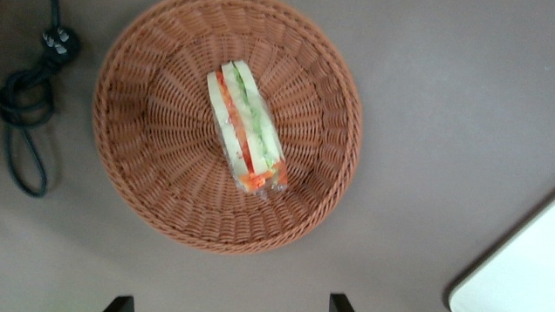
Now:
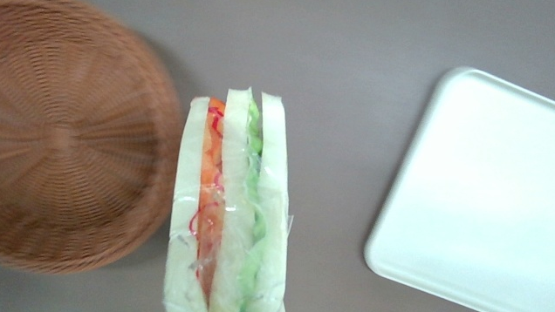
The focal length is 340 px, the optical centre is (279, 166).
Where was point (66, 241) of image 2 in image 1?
[207, 220]
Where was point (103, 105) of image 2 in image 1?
[279, 111]
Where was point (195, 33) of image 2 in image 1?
[384, 69]
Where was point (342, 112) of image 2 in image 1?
[481, 176]
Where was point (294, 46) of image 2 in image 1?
[465, 108]
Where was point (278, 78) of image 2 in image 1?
[439, 132]
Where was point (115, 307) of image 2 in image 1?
[219, 278]
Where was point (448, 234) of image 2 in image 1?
[523, 298]
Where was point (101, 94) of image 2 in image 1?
[281, 100]
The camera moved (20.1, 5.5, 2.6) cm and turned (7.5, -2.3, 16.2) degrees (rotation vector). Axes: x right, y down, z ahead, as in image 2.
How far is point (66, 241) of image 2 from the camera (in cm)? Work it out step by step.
Same point in image 1: (207, 220)
Lens distortion: small
With the camera's turn undone = (207, 220) rotated by (-7.5, 2.3, -16.2) degrees = (244, 283)
Disparity in x = 244 − 66 = 178 px
Pixels from centre = 244 − 279 = -35 px
Depth = (focal length × move right − pixels from centre × move ahead) ÷ disparity = (340 × 20.1 − (-35) × 2.6) ÷ 178 = (6834 − (-91)) ÷ 178 = 6925 ÷ 178 = 38.9 cm
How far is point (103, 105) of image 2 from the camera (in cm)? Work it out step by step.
Same point in image 1: (279, 111)
Lens distortion: small
With the camera's turn undone = (279, 111) rotated by (-7.5, 2.3, -16.2) degrees = (283, 156)
Disparity in x = 283 − 103 = 180 px
Pixels from centre = 283 − 279 = 4 px
Depth = (focal length × move right − pixels from centre × move ahead) ÷ disparity = (340 × 20.1 − 4 × 2.6) ÷ 180 = (6834 − 10.4) ÷ 180 = 6823.6 ÷ 180 = 37.9 cm
